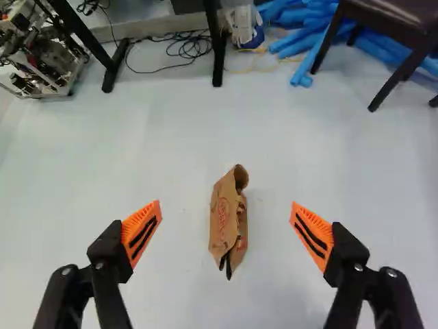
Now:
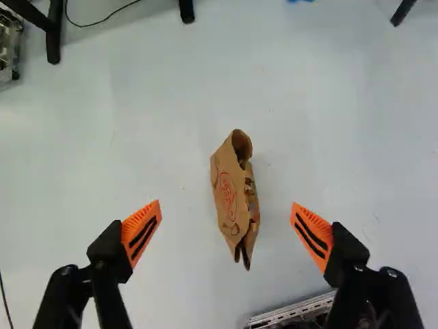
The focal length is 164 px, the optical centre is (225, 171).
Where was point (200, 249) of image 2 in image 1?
[186, 270]
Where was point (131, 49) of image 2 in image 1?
[169, 95]
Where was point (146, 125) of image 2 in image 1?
[166, 151]
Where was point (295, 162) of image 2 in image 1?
[284, 202]
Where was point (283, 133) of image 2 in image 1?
[276, 177]
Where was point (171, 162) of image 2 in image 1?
[179, 185]
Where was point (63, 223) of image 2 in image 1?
[65, 221]
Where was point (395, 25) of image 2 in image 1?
[371, 111]
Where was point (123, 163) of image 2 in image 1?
[138, 178]
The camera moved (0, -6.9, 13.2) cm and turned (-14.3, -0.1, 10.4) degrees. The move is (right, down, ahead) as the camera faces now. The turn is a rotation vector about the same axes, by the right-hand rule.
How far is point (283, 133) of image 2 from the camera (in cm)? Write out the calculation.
Match in image 1: (276, 177)
Lens distortion: small
With the camera's turn undone = (276, 177) rotated by (14.3, 0.1, -10.4) degrees = (274, 126)
Parallax in x = 274 − 283 = -9 px, too small to triangulate
Estimated depth ≈ 75.4 cm
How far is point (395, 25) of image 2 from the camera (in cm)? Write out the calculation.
Match in image 1: (371, 111)
Lens distortion: too large to triangulate
Estimated depth ≈ 70.0 cm
